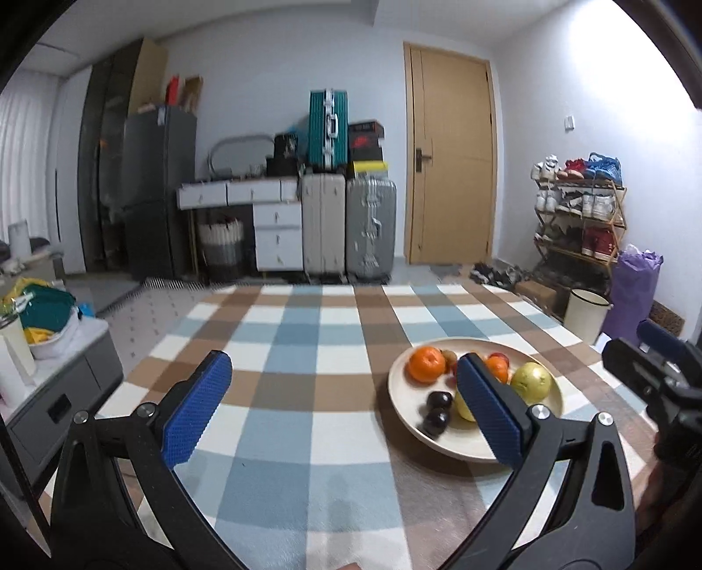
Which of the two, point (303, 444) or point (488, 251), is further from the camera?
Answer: point (488, 251)
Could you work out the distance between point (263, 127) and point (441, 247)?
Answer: 213 centimeters
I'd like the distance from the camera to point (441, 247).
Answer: 269 centimeters
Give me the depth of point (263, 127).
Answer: 214 centimeters
